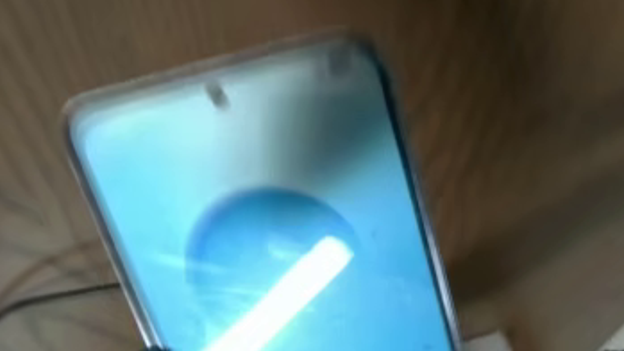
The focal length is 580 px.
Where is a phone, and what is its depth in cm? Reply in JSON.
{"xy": [242, 163], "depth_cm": 11.7}
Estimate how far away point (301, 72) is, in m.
0.11
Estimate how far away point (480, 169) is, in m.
0.35
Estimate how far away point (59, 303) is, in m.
0.35
